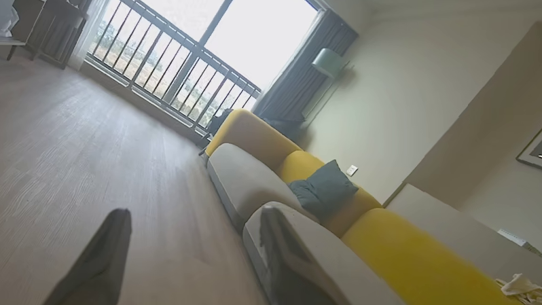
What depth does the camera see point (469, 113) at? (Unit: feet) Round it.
8
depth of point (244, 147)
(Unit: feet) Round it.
9
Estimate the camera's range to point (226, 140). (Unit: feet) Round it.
9
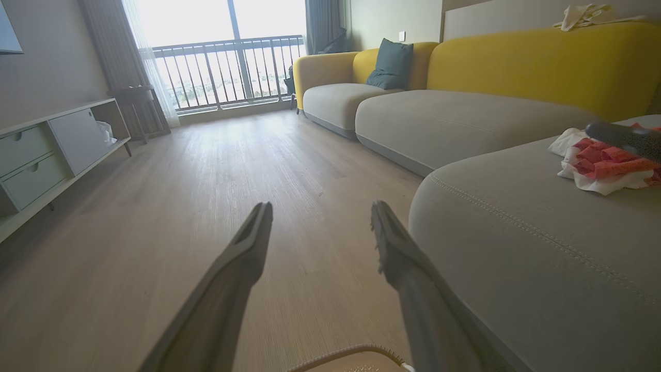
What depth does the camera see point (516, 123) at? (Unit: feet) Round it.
3
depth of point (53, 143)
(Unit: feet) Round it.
4
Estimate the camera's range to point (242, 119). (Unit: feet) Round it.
10
